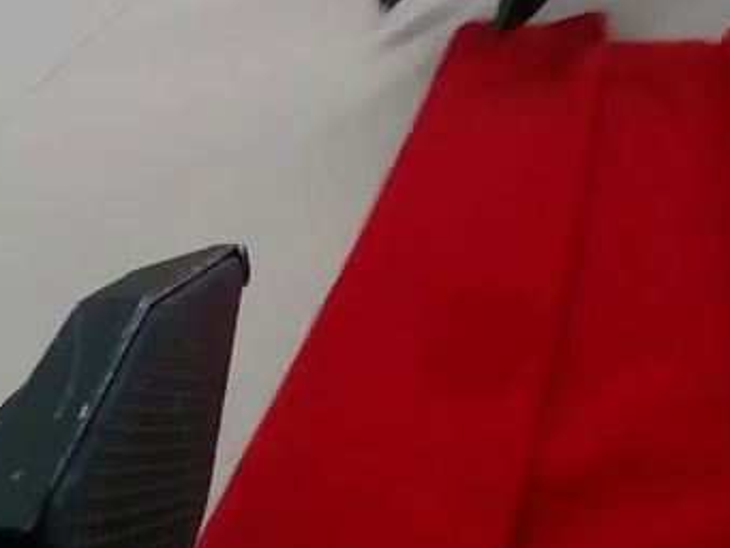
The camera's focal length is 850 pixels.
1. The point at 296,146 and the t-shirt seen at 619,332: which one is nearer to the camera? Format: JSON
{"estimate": "t-shirt seen at 619,332"}
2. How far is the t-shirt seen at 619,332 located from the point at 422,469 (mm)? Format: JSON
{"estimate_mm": 69}
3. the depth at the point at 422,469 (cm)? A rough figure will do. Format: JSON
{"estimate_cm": 21}
